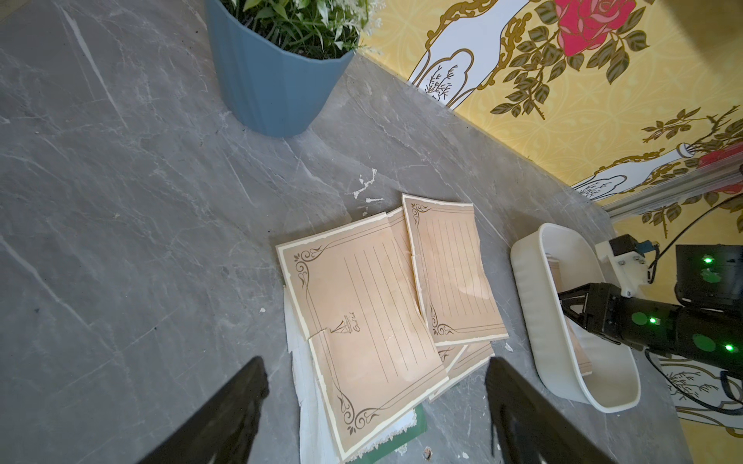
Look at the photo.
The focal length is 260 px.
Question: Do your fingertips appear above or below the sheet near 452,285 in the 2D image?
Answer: Below.

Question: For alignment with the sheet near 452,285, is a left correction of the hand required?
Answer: Nope.

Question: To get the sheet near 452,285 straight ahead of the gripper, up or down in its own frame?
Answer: Down.

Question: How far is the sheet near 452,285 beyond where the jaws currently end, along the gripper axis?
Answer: 206 millimeters.

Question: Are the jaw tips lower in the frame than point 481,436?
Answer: Nope.

